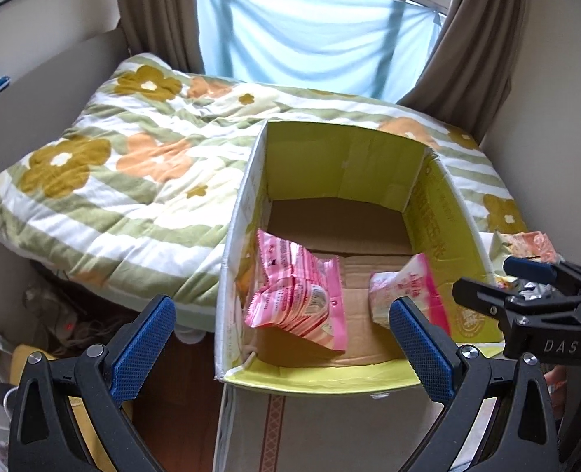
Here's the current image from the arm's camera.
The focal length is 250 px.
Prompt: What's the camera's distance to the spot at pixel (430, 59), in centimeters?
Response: 88 cm

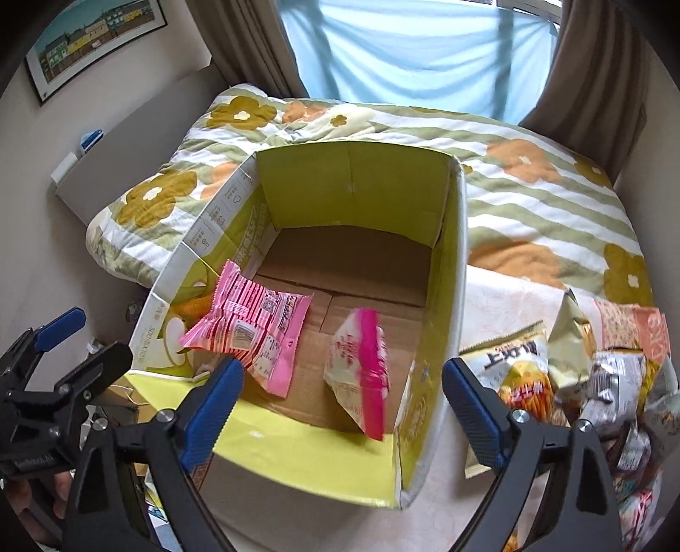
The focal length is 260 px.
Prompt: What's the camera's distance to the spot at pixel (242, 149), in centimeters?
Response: 80 cm

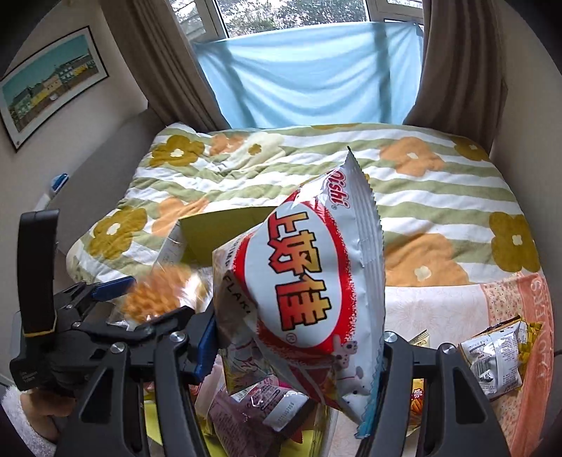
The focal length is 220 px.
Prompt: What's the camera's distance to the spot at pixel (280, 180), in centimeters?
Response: 80 cm

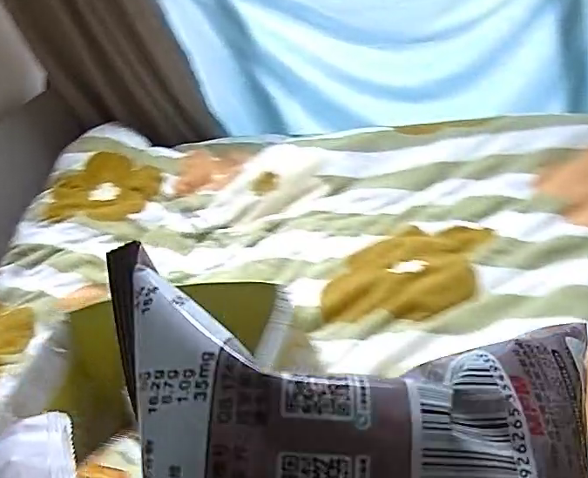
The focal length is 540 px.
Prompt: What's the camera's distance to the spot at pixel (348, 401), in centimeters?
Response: 8 cm

